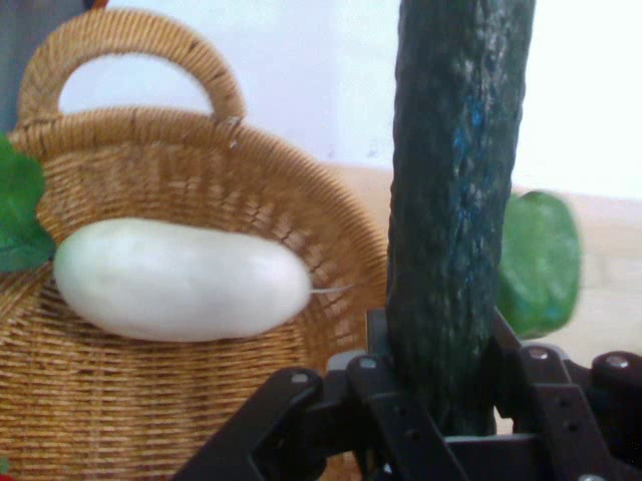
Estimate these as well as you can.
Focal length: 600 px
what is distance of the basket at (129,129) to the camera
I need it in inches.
Approx. 13.2 in.
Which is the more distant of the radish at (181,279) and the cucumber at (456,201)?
The radish.
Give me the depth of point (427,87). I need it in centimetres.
Approx. 13.2 cm.
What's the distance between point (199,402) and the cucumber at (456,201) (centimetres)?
Approx. 23.4 cm.
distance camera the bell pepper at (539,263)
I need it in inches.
Approx. 13.0 in.
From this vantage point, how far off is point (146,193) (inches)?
Approx. 14.2 in.
